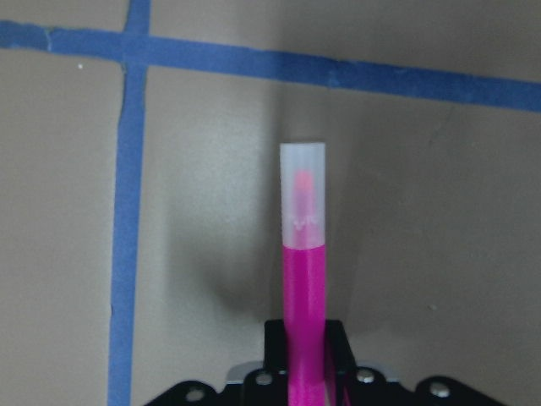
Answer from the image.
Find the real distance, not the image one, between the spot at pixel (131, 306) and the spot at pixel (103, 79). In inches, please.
It comes to 3.6 in.
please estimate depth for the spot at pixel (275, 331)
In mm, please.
The spot at pixel (275, 331) sits about 147 mm away.
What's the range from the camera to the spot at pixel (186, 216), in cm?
Roughly 15.6 cm from the viewpoint.
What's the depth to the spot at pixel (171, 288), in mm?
Close to 163 mm.
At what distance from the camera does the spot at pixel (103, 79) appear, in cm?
14.8 cm.
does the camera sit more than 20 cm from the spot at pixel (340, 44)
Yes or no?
no
